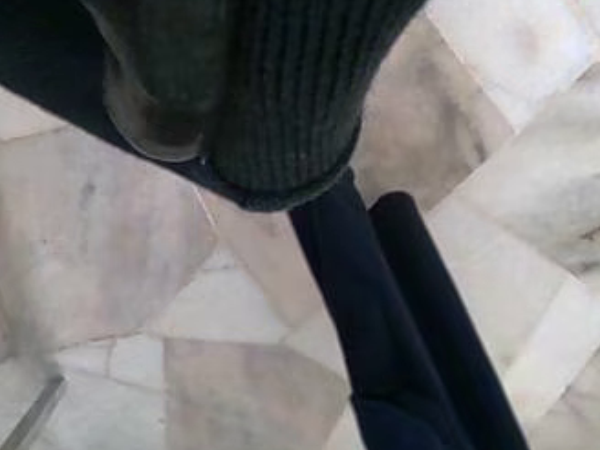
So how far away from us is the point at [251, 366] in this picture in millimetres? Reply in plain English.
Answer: I'd say 1011 millimeters.
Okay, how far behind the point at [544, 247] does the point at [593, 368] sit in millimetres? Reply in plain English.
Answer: That's about 152 millimeters.
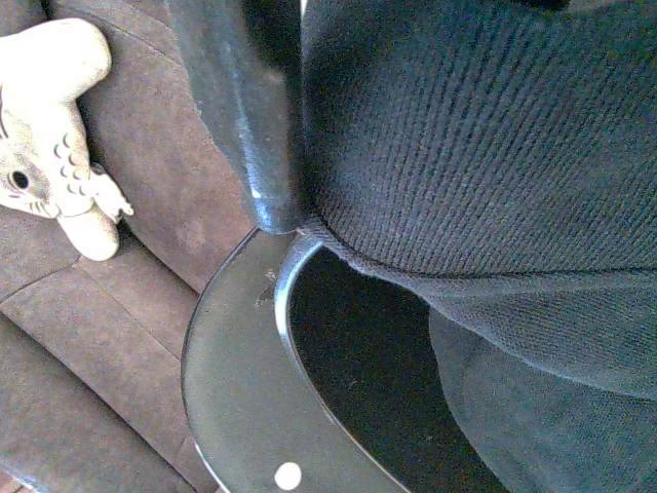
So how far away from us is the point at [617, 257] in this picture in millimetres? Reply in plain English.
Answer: I'd say 78 millimeters.
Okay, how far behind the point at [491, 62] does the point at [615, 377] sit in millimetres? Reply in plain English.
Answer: That's about 44 millimeters.
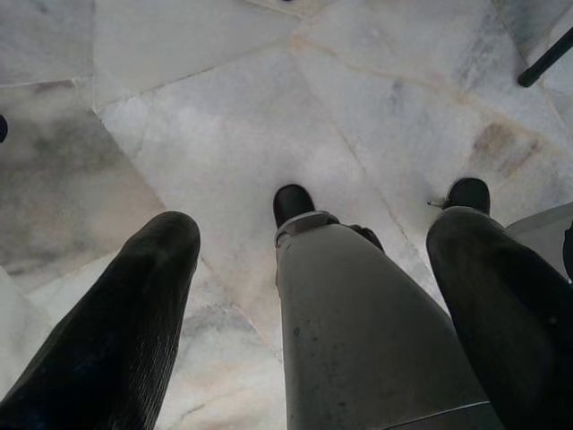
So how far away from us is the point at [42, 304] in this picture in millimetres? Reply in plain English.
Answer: I'd say 621 millimeters.
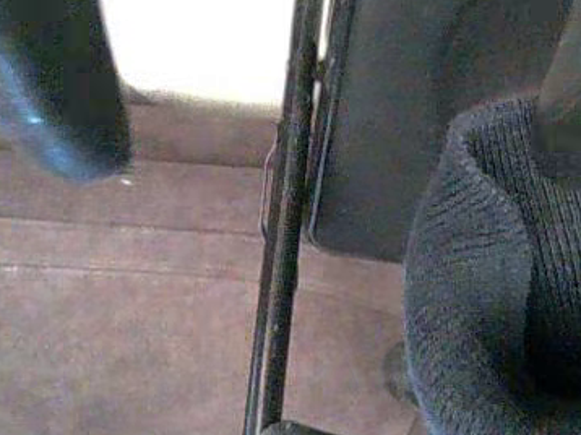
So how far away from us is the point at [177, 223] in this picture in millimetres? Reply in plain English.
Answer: I'd say 590 millimeters.
